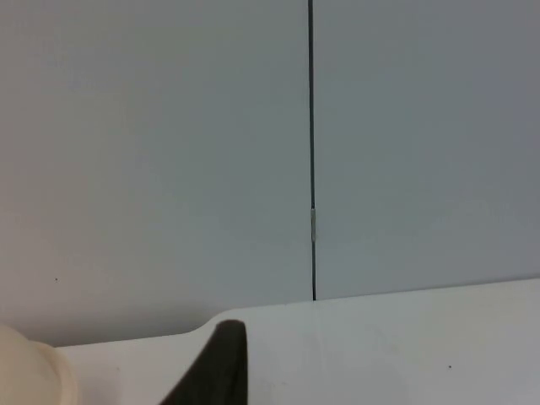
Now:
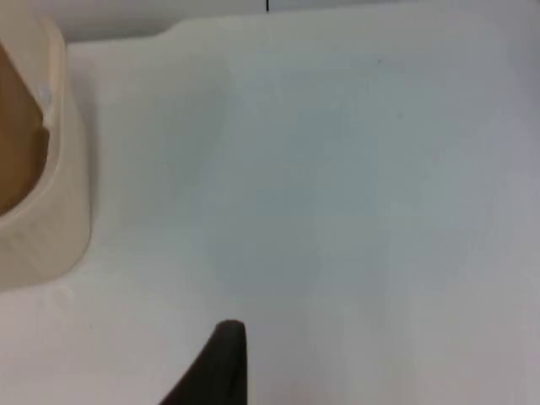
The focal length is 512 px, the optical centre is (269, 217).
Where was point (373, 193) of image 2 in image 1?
out of view
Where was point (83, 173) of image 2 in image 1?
out of view
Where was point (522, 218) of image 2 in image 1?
out of view
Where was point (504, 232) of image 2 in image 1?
out of view
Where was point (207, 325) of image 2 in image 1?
out of view
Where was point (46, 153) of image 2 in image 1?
out of view
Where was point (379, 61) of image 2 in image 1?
[448, 371]
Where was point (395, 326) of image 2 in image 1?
out of view
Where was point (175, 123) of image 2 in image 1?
out of view
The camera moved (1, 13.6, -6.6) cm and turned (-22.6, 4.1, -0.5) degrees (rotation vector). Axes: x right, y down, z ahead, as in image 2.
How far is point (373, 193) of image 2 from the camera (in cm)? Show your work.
Match in image 1: out of view, so can't triangulate
Depth by eye: about 55.0 cm
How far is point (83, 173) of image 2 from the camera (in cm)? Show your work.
Match in image 1: out of view, so can't triangulate
Depth by eye: about 52.6 cm
